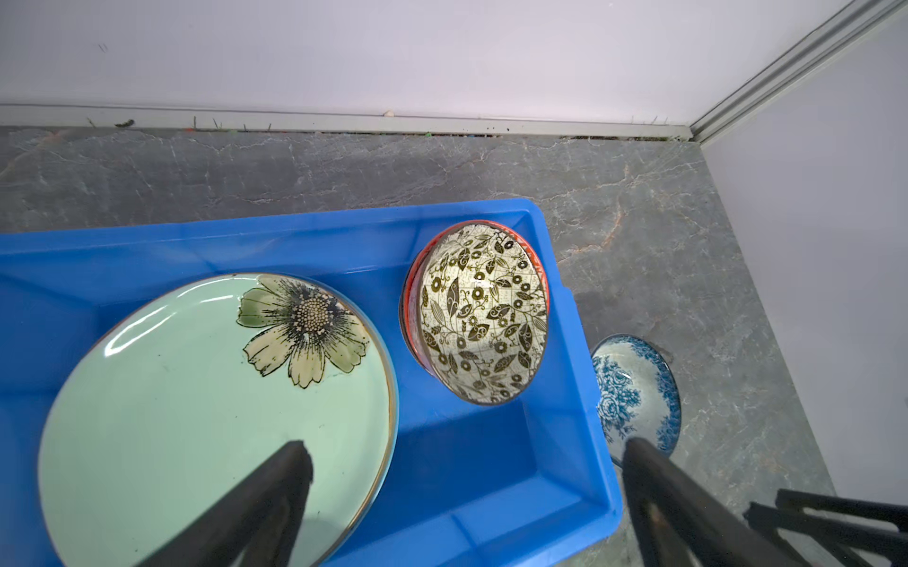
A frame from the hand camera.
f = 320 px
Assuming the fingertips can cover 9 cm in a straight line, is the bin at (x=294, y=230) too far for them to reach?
yes
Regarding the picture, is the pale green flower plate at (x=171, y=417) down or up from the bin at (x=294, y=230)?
down
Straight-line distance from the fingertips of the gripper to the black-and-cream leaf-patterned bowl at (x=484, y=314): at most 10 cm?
no
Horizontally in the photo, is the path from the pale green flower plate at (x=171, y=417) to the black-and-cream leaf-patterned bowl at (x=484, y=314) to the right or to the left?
right
